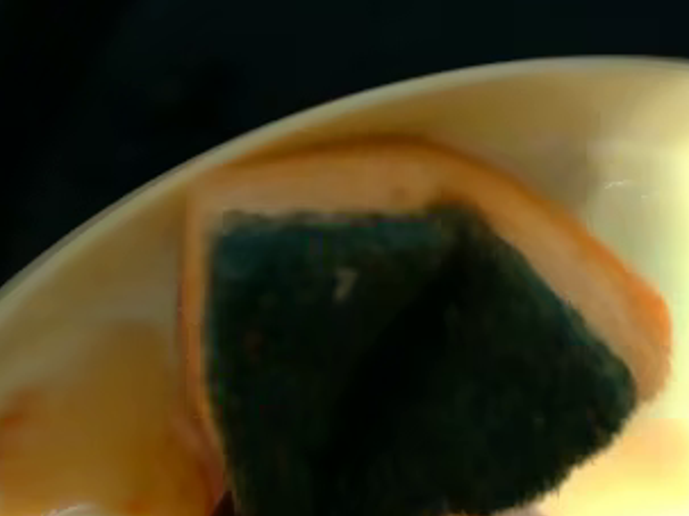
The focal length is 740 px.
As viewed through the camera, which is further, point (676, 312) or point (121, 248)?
point (676, 312)

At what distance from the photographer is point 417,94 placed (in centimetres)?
9.3

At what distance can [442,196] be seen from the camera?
92 millimetres

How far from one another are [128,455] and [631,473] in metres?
0.073

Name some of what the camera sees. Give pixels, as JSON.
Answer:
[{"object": "sponge", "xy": [408, 371]}]

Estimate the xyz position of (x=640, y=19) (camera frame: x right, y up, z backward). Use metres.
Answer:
(0.039, 0.032, -0.099)

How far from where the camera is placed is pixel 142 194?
0.289 ft

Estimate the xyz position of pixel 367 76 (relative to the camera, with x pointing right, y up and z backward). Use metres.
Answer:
(0.003, 0.023, -0.093)

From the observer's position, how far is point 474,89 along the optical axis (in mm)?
95

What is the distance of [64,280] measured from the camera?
0.289 feet

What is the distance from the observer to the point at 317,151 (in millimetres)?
92

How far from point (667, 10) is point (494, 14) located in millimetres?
24

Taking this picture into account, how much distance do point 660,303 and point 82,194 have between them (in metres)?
0.081

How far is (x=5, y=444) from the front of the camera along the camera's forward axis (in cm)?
9.0

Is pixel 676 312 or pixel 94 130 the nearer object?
pixel 94 130

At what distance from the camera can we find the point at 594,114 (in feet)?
0.323
